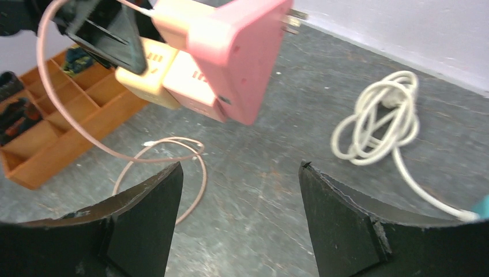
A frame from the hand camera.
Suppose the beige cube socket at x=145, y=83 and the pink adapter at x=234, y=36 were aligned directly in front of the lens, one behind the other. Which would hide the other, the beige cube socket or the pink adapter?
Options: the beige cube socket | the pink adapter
the pink adapter
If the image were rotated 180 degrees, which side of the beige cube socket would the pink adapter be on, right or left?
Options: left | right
left
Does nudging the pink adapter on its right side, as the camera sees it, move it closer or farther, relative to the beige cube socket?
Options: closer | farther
closer
